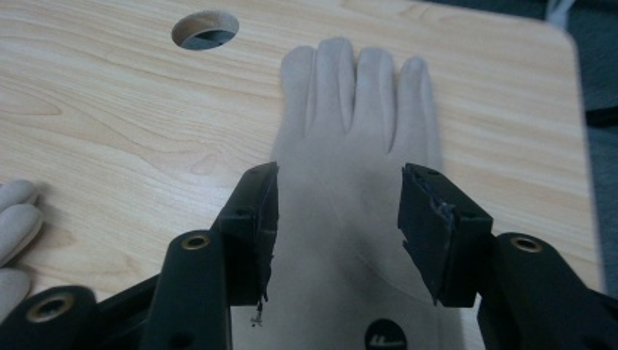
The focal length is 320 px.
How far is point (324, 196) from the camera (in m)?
0.139
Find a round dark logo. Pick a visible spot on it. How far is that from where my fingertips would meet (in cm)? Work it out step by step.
Where the fingertips would meet: pixel (333, 193), depth ≈ 11.2 cm
Round dark logo: pixel (385, 336), depth ≈ 11.1 cm
Ahead = object depth - fingertip depth = 11.1 - 11.2 = -0.1 cm
Right of the fingertips ≈ 1.8 cm
Down from the fingertips ≈ 5.0 cm
Straight-line distance = √(ahead² + right² + down²) = √((-0.1)² + 1.8² + 5.0²) = 5.3 cm
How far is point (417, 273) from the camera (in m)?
0.115
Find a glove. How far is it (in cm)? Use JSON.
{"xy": [359, 124], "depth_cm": 15.7}
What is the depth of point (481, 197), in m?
0.154
